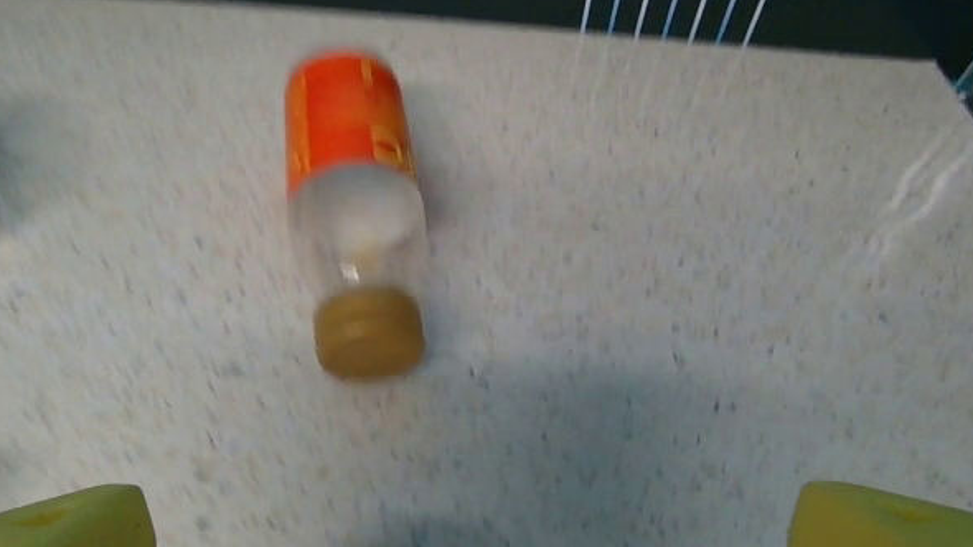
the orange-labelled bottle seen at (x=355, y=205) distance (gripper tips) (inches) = 6.8
